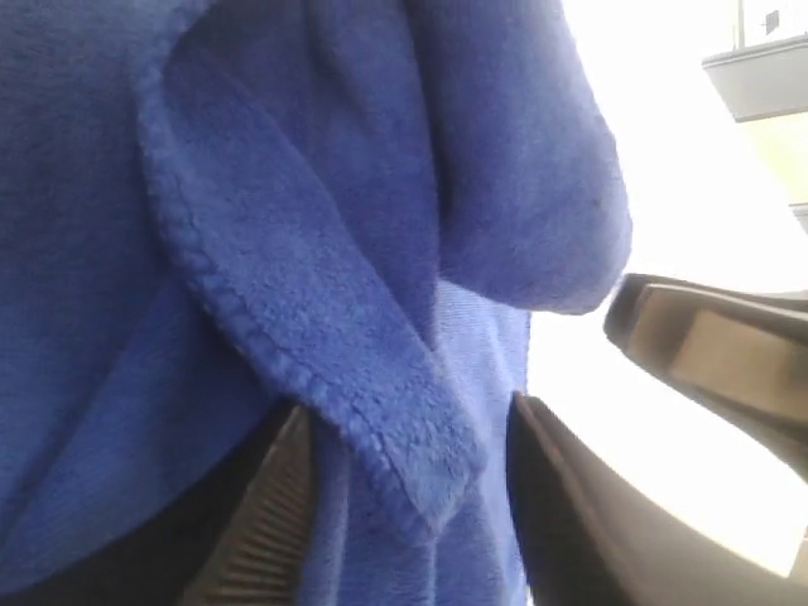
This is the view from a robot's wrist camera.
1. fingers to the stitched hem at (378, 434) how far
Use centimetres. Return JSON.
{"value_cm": 0.7}
